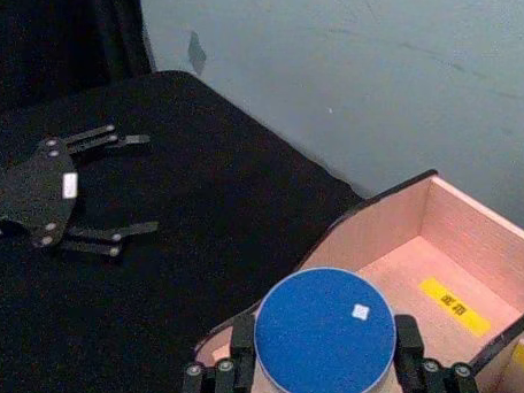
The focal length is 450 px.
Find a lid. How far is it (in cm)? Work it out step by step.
Location: (325, 334)
Opposite edges: (254, 336), (395, 336)
Apparent size = 395 - 254 = 141 px
True size: about 4.6 cm
Distance = focal length * true size / apparent size = 450 * 4.6 / 141 = 14.7 cm
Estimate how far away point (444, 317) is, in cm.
28.1
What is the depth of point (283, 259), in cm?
43.8
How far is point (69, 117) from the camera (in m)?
0.669
